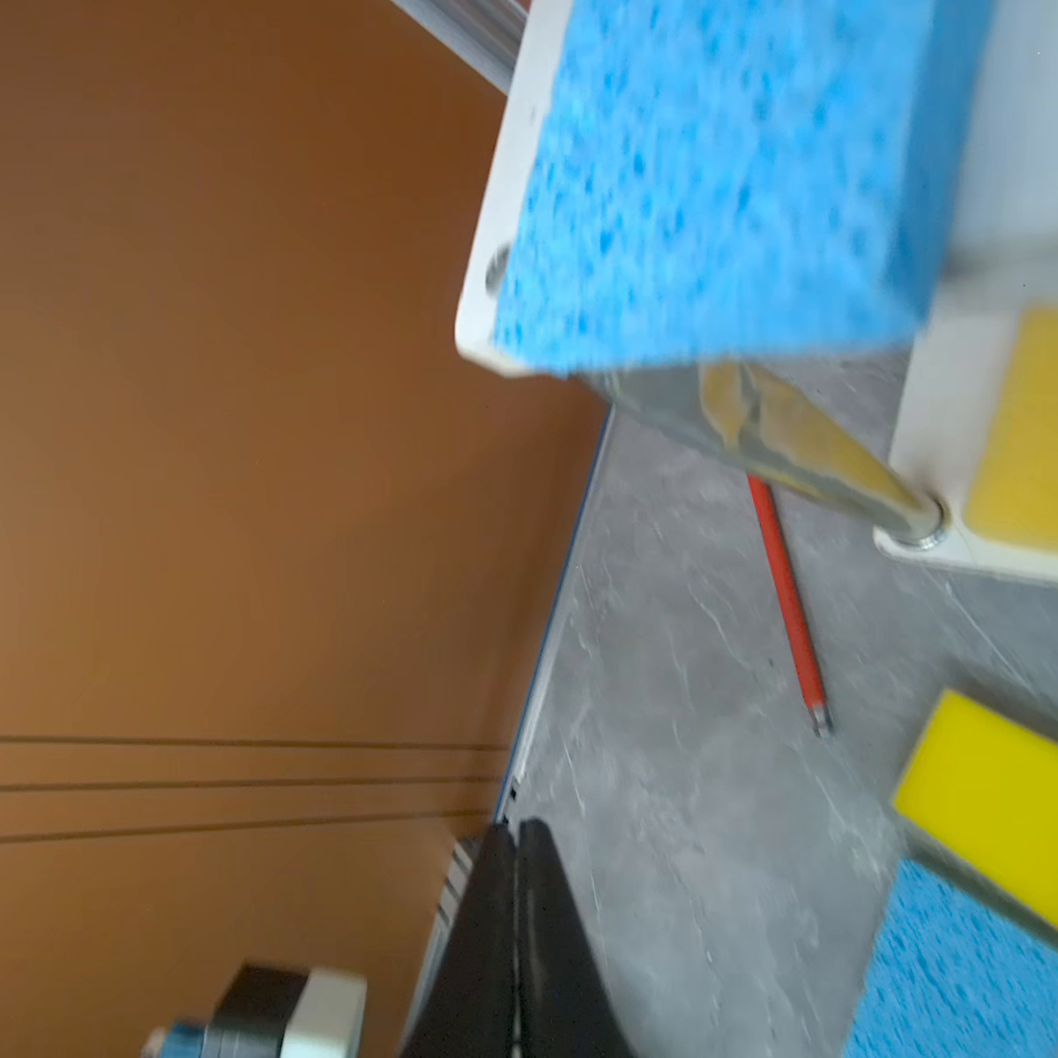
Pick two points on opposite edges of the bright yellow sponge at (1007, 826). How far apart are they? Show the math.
Actual span ≈ 7.1 cm
Endpoints: (983, 874), (1052, 742)
Span in pixels = √((1052 − 983)² + (874 − 742)²) = 149 px
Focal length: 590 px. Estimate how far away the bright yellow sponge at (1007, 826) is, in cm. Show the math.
Distance = focal length × actual span / span in pixels = 590 × 7.1 / 149 = 28.1 cm
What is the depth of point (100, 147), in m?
0.403
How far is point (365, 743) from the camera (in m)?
0.589
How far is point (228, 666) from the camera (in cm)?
50.6
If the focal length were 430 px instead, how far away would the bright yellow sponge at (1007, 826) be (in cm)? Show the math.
Distance = focal length × actual span / span in pixels = 430 × 7.1 / 149 = 20.5 cm
